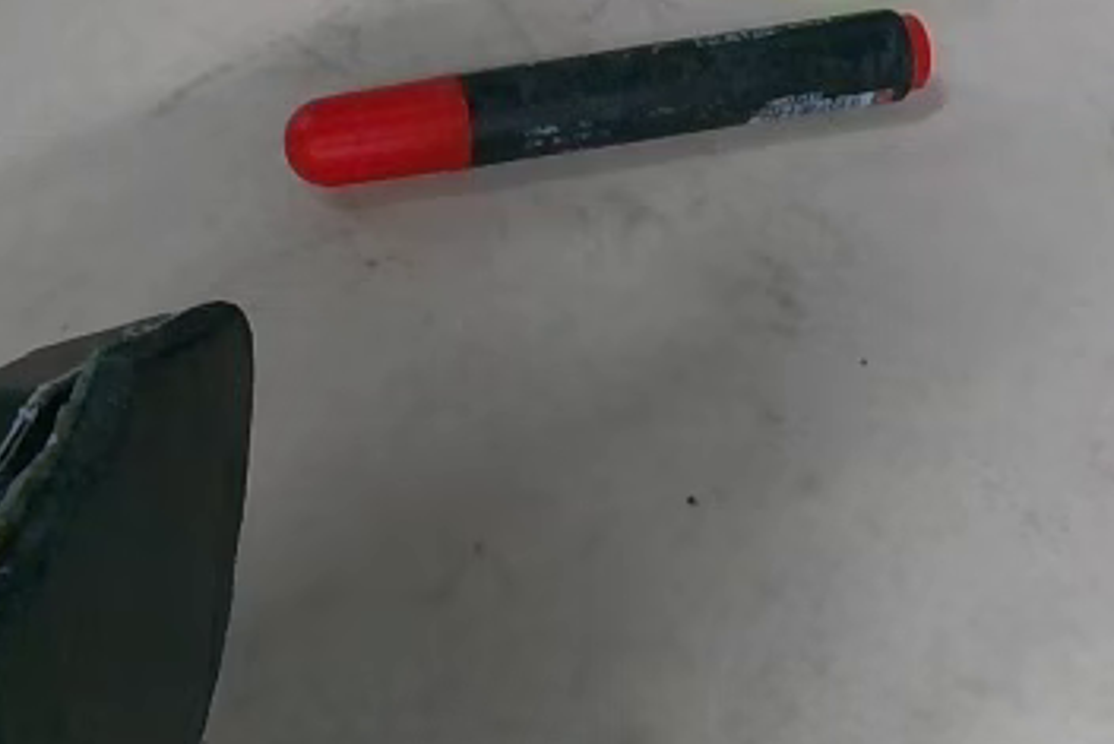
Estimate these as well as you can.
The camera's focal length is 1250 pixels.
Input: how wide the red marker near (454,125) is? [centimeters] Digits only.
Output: 1.6
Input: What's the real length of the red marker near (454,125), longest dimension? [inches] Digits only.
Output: 4.7
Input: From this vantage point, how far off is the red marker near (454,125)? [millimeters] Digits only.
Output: 217
